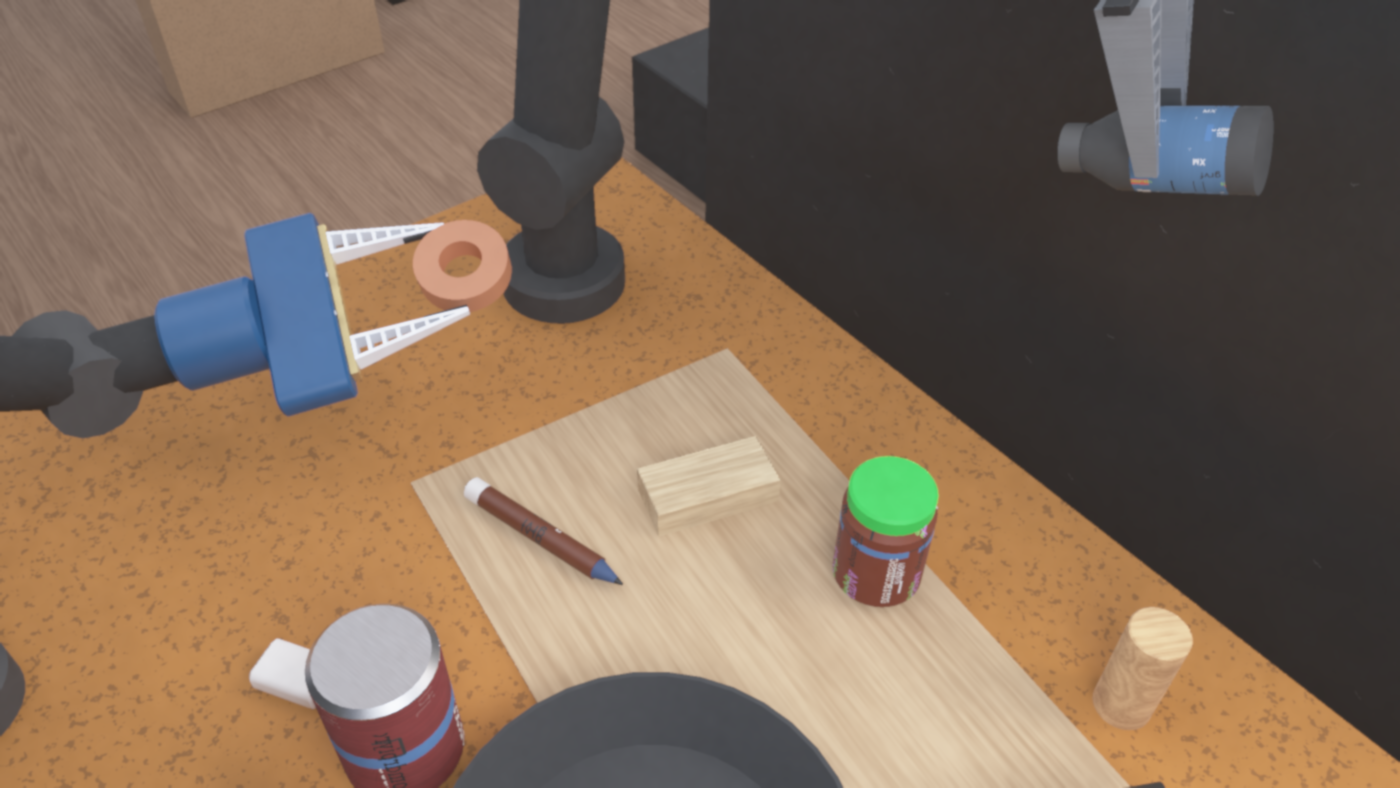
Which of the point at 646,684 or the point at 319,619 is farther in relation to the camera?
the point at 319,619

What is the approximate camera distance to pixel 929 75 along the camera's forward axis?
980 millimetres

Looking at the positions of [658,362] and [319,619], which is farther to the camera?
[658,362]

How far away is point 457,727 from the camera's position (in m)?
0.694

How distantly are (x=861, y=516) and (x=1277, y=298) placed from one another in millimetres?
345

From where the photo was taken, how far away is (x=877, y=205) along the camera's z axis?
111.2 centimetres

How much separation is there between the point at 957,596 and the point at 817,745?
0.156 m

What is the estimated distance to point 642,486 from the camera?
84.0 cm

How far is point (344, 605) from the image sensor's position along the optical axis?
2.593 feet

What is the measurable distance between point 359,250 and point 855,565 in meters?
0.432

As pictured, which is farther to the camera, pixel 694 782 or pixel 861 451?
pixel 861 451

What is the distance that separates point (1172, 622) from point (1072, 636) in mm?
101

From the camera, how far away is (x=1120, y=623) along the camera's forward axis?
78.8 cm

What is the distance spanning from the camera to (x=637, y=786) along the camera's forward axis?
695mm

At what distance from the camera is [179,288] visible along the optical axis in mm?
2097

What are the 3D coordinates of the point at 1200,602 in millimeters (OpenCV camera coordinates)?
(437, 182, 1002)

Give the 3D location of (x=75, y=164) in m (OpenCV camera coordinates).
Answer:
(-1.286, -0.473, 2.365)

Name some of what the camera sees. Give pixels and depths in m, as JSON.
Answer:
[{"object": "jar", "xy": [885, 531], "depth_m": 0.729}, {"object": "bottle", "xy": [1184, 150], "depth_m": 0.657}]
